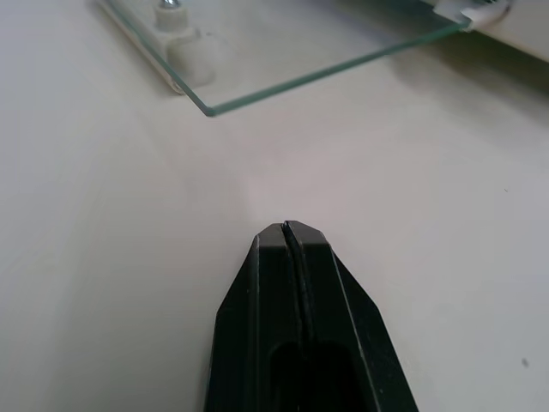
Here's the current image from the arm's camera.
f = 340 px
What's the camera's distance to pixel (282, 171)? Somewhere near 4.8 inches.
From the camera, how far is pixel (183, 207)? Somewhere near 4.3 inches.
Does pixel (238, 291) or pixel (239, 140) sit farther from the camera? Pixel (239, 140) is farther.
What's the 3D distance pixel (256, 235) to pixel (282, 171)? roughly 1.7 inches
